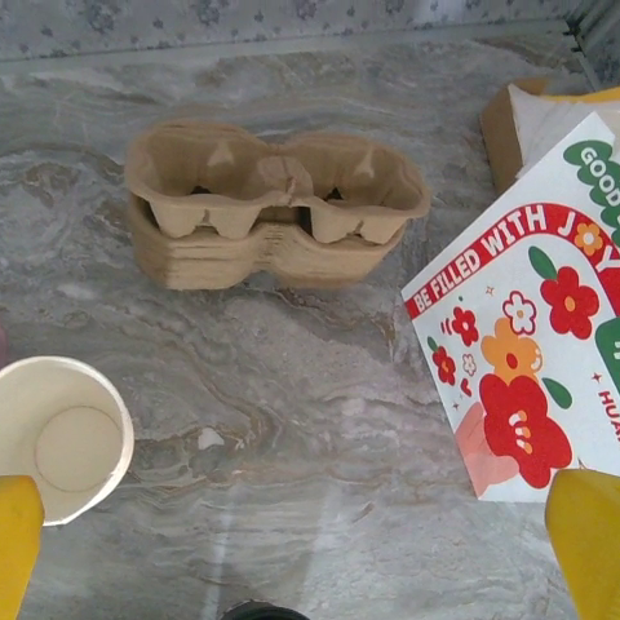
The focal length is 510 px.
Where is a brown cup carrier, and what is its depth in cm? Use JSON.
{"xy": [310, 209], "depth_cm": 36.0}
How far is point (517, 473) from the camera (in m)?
0.396
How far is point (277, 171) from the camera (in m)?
0.353
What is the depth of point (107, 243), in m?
0.480
